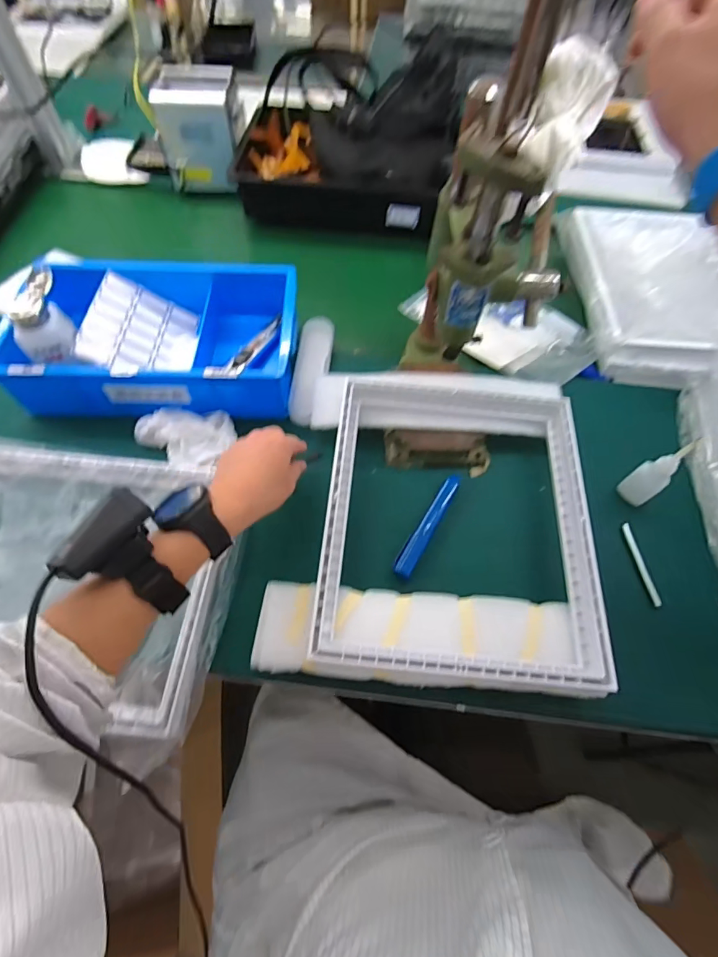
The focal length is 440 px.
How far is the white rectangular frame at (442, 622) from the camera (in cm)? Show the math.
Edge pixels: (462, 374), (462, 687)
Actual size ≈ 33.8 cm
Apparent size = 687 − 374 = 313 px
Depth = focal length × actual size / apparent size = 440 × 33.8 / 313 = 47.5 cm
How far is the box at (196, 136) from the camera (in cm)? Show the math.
Edge pixels: (196, 64), (196, 192)
Actual size ≈ 22.7 cm
Apparent size = 192 − 64 = 128 px
Depth = focal length × actual size / apparent size = 440 × 22.7 / 128 = 78.0 cm
